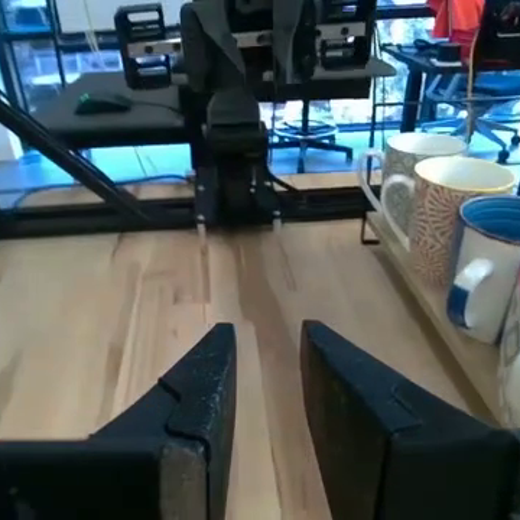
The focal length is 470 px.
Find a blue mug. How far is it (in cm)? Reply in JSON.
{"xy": [514, 230], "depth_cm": 35.4}
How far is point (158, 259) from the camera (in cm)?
61.5
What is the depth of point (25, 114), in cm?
61.5
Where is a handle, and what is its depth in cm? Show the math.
Pixel: (477, 272)
Endpoints: (456, 323), (478, 259)
Apparent span = sqrt((478 - 456)**2 + (323 - 259)**2) = 68 px
Physical span ~ 5.0 cm
Depth = focal length * physical span / apparent span = 470 * 5.0 / 68 = 34.6 cm
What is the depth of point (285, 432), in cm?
37.5
